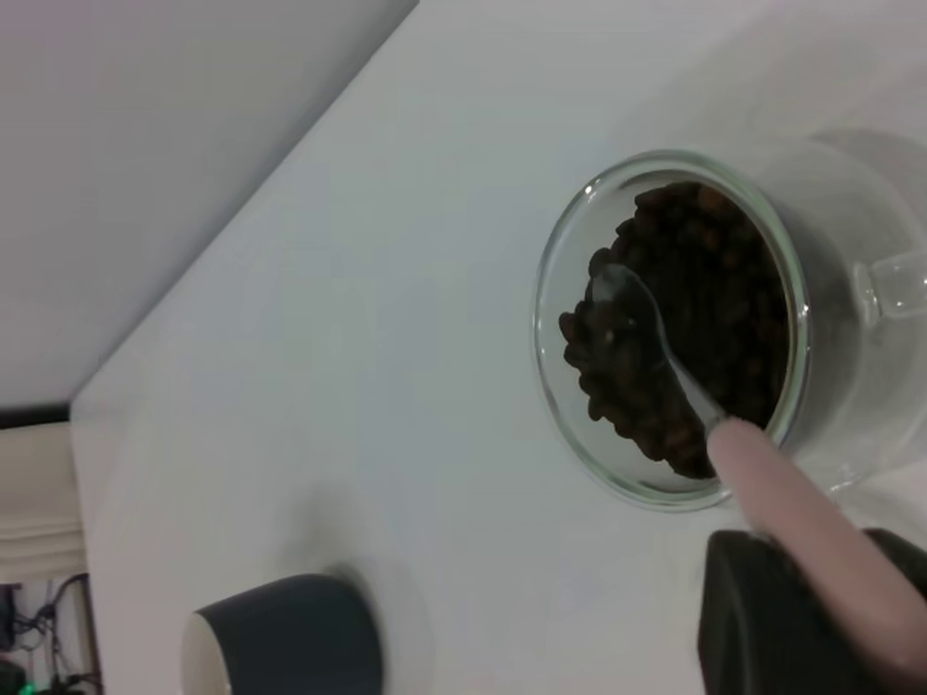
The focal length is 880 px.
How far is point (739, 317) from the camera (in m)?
0.210
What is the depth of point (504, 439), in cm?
39.0
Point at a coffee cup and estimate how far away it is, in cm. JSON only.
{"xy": [839, 230], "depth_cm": 26.0}
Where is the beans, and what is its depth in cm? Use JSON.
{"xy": [711, 319], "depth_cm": 21.6}
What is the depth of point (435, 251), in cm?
42.5
